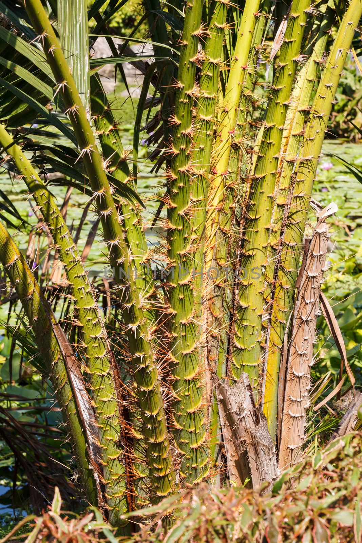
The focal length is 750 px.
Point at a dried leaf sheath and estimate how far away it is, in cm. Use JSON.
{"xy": [303, 344], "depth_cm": 143.8}
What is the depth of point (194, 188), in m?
1.296
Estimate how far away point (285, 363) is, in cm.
145.6
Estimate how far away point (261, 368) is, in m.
1.444
